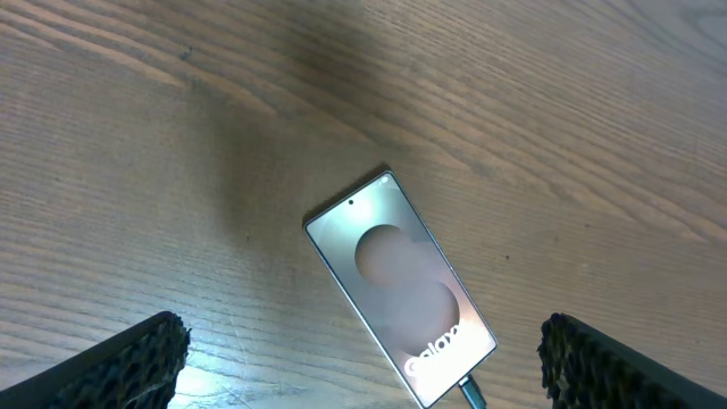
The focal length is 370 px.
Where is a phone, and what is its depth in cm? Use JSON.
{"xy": [400, 288], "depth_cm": 26.7}
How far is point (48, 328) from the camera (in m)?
0.212
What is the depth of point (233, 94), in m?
0.256
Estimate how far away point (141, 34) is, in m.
0.243
